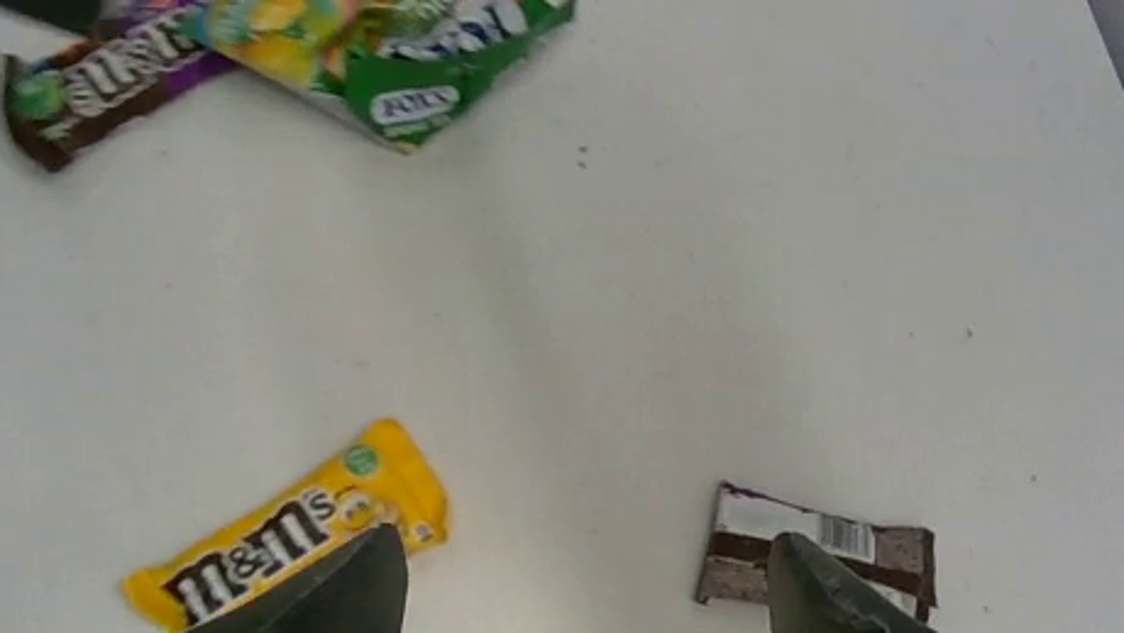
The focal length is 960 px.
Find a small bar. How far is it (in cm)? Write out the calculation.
Position in the image: (101, 64)
Endpoints: (11, 132), (209, 7)
Size in the image = sqrt((209 - 11)^2 + (132 - 7)^2) = 234 px
Actual size ≈ 10.9 cm
Depth = focal length * actual size / size in the image = 960 * 10.9 / 234 = 44.7 cm
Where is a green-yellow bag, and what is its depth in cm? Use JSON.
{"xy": [382, 15], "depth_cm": 45.6}
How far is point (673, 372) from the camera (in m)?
0.497
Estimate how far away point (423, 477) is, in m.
0.449
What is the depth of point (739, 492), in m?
0.482
